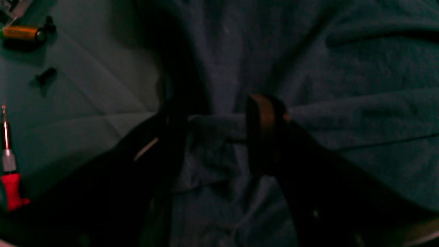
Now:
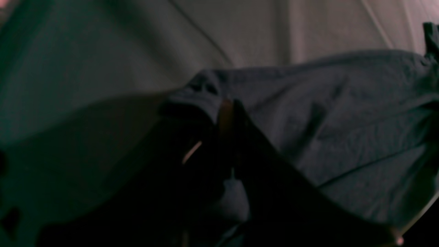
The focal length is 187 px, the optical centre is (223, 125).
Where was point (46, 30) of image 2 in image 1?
out of view
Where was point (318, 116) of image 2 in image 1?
[327, 22]
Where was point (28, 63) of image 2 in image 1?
out of view
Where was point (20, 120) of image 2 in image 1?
[78, 11]
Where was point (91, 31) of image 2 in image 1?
out of view
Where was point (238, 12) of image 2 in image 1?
out of view
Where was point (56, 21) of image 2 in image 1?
out of view
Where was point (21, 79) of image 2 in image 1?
out of view
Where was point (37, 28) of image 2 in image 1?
out of view
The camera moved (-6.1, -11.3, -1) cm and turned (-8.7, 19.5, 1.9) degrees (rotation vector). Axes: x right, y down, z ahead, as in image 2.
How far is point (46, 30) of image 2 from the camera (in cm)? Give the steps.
In image 1: out of view, so can't triangulate
Estimated depth ≈ 10.3 cm
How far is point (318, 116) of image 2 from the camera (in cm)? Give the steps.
In image 1: (327, 22)
Lens distortion: small
Without the rotation = (327, 22) rotated by (8.7, -19.5, -1.9) degrees = (257, -6)
Disparity in y = -6 − 116 = -122 px
Pixels from centre = -6 − 125 = -131 px
Depth = (focal length × move down − pixels from centre × move ahead) ÷ disparity = (187 × (-11.3) − (-131) × (-1)) ÷ (-122) = (-2113.1 − 131) ÷ (-122) = -2244.1 ÷ (-122) = 18.4 cm
